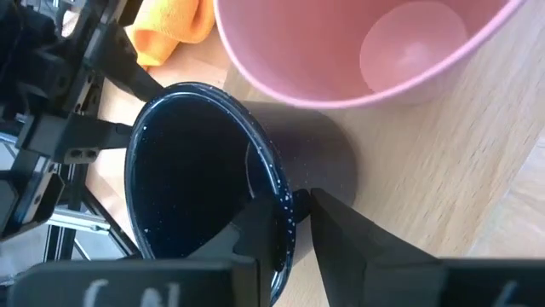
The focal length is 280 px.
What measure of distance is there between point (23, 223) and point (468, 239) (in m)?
0.24

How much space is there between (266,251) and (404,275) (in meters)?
0.03

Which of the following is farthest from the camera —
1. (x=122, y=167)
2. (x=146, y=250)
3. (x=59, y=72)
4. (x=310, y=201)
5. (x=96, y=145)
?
(x=122, y=167)

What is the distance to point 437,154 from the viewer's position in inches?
5.90

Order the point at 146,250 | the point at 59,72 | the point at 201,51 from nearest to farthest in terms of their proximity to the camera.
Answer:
1. the point at 146,250
2. the point at 59,72
3. the point at 201,51

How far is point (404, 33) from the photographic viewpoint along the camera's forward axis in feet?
0.52

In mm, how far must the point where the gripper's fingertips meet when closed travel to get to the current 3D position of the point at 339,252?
34

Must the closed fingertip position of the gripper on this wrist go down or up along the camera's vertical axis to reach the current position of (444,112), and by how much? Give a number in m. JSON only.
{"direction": "up", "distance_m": 0.040}

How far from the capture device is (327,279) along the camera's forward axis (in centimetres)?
8.9

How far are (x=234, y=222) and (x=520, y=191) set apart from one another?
0.18 m

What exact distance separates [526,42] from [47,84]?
23.7cm

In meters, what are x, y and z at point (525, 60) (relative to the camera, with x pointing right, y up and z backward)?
(0.117, 0.043, -0.127)

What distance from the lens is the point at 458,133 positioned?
5.66 inches

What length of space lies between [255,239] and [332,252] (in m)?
0.03

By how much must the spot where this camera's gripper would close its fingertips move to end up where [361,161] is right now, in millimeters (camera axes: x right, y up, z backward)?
(46, 13, -65)

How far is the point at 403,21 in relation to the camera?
0.16 meters

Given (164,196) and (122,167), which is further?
(122,167)

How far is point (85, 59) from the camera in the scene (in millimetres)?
160

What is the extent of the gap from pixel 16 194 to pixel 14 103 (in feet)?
0.16

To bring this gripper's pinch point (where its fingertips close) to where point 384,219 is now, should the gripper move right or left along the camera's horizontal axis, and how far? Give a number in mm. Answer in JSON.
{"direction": "right", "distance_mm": 57}

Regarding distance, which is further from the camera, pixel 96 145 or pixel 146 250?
pixel 96 145

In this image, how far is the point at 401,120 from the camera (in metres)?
0.16

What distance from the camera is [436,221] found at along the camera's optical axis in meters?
0.15

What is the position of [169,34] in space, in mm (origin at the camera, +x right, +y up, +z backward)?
(-100, 115, -268)

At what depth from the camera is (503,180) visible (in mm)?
134

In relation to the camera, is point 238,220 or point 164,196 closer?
point 238,220

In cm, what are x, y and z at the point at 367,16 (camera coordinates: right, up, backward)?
(5.4, 7.7, -15.6)
